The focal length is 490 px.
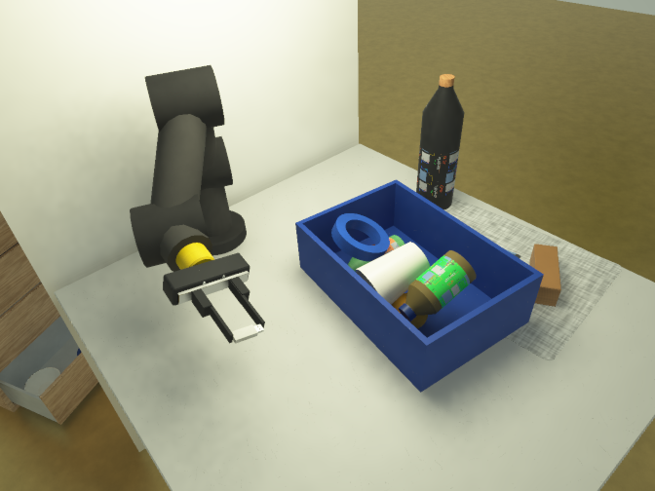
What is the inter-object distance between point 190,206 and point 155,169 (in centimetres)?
9.5

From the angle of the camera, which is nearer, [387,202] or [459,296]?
[459,296]

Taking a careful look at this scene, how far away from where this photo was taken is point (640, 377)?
2.690ft

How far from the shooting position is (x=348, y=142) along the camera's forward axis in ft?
4.814

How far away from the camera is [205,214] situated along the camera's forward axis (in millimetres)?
1065

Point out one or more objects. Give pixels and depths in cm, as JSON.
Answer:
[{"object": "block", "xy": [551, 271], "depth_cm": 95.1}, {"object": "bottle", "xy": [440, 144], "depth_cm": 108.1}, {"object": "plug", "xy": [247, 332], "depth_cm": 70.9}]

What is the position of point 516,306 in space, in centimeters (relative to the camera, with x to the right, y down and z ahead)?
(31.8, 10.3, 84.6)

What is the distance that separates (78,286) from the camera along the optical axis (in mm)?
1047

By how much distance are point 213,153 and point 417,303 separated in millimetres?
492

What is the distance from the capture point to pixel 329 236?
1.048 m

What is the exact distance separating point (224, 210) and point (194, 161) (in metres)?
0.261

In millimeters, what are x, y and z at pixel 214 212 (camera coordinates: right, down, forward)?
(-247, -72, 1068)

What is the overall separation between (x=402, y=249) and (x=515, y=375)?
280mm

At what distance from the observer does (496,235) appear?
1114 millimetres

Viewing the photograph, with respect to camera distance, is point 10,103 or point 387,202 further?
point 387,202

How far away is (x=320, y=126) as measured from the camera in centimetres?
135.9

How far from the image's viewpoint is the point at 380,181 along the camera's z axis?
130.9cm
